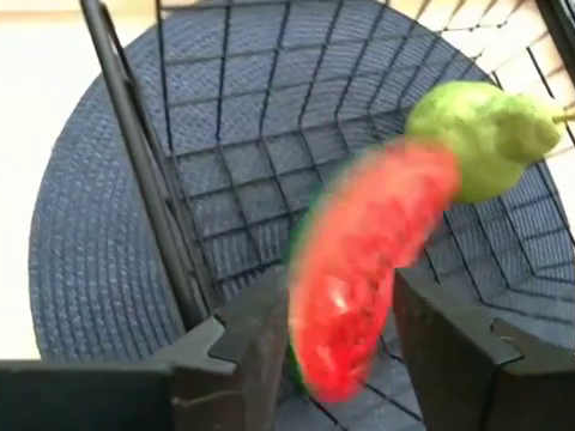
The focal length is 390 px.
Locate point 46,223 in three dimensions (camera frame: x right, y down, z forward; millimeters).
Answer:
(-126, 4, 210)

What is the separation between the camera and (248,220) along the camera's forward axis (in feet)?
0.779

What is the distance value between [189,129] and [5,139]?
0.314 ft

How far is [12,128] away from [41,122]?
0.014 meters

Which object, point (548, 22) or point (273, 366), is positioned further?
point (548, 22)

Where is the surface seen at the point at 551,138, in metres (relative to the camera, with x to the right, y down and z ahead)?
(0.145, -0.042, 0.203)

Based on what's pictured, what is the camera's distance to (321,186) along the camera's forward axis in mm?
257

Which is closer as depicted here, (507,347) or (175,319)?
(507,347)

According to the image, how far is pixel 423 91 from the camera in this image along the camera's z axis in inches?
11.94

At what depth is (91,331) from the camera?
202 millimetres

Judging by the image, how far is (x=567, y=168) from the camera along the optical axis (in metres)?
0.326

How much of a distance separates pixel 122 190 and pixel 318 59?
163 millimetres

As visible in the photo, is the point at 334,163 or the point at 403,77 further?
the point at 403,77

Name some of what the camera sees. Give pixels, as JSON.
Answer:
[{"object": "slice", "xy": [363, 269]}]

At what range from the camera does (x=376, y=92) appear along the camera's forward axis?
285mm

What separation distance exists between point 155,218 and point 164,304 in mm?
124

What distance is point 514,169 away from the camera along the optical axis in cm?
22.0

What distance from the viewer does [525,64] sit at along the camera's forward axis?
352 millimetres
